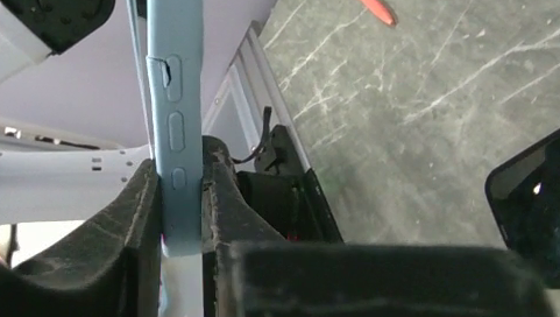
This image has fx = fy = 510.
Query: So how much further back is the point at column 122, row 89 than the point at column 459, row 94, then?
[A] 204 mm
[B] 358 mm
Result: B
Query: does the point at column 509, row 16 sit closer to the lens than the point at column 115, row 20 does
[A] Yes
[B] No
Result: A
Query: Give me the range from the camera to the point at column 364, row 103.
[A] 483 mm
[B] 87 mm
[C] 154 mm
[D] 273 mm
Result: A
Query: What's the distance from my viewpoint to the point at column 64, row 23?
[A] 85 mm
[B] 160 mm
[C] 299 mm
Result: C
Query: Distance from camera to the point at column 48, row 77: does it exceed 530 mm?
[A] Yes
[B] No
Result: A
